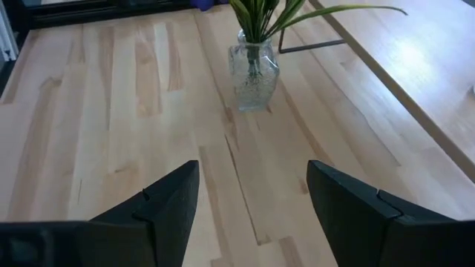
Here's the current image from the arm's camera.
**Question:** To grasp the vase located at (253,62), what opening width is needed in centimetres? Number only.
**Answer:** 6.5

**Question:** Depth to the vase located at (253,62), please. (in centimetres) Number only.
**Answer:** 32.3

